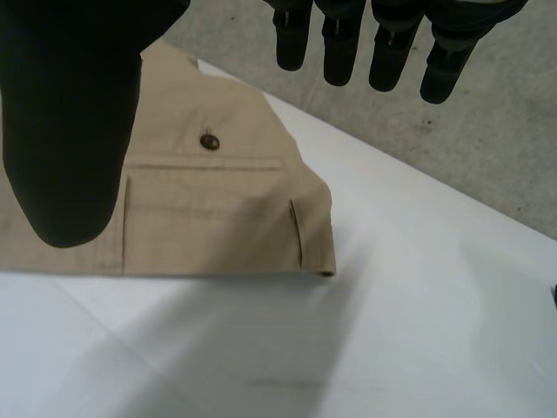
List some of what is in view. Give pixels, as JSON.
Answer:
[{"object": "pocket", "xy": [218, 210]}]

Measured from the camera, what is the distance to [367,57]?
57.1 cm
